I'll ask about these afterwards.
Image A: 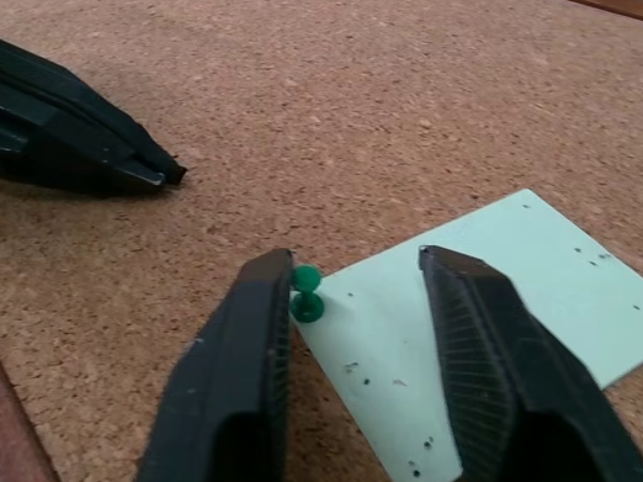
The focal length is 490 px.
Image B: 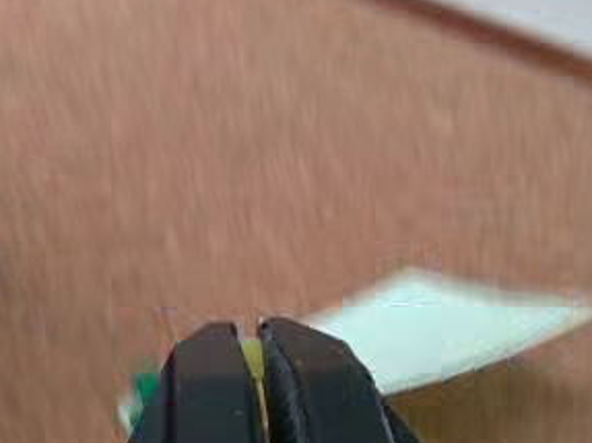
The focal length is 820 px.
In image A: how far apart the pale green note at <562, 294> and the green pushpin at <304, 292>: about 5.7 centimeters
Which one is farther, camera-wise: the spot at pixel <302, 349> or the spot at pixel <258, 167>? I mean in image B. the spot at pixel <258, 167>
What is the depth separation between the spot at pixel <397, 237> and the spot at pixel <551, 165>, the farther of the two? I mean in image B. about 3.7 centimeters
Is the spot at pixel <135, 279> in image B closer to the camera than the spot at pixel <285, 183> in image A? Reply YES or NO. NO
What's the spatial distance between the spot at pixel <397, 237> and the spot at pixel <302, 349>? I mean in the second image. about 11.4 centimeters
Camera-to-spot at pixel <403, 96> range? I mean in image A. about 16.4 centimeters
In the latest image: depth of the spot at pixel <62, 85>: about 23.5 centimeters
